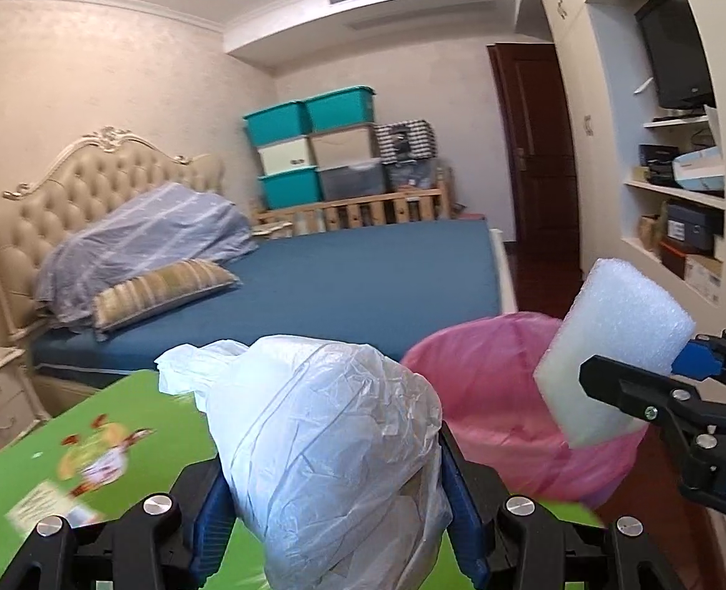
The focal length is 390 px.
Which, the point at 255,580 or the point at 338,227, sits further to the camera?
the point at 338,227

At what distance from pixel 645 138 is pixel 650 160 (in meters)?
0.188

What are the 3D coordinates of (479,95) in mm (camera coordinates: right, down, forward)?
(1173, -2012, 3377)

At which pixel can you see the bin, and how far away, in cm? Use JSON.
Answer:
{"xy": [495, 379], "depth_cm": 44.6}

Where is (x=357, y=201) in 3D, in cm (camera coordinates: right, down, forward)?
(-4.2, -79.0, 319.3)

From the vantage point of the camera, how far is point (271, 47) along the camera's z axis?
3269 mm

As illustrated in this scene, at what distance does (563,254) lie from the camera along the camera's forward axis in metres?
3.375

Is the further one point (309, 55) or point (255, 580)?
point (309, 55)

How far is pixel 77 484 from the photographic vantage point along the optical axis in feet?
0.856

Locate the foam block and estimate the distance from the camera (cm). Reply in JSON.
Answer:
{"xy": [614, 354], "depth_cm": 13.5}

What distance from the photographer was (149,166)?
2172 millimetres

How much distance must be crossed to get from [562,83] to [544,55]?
0.321m

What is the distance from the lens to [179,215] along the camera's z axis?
1813 mm

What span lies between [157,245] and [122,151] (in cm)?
90.5

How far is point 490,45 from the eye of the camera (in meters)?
3.086

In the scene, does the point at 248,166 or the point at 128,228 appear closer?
the point at 128,228

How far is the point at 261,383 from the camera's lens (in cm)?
9.1

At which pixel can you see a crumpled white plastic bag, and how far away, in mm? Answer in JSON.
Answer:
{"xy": [339, 479], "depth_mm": 77}

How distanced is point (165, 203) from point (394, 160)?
186.9 centimetres

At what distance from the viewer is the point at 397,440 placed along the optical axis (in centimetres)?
8.8
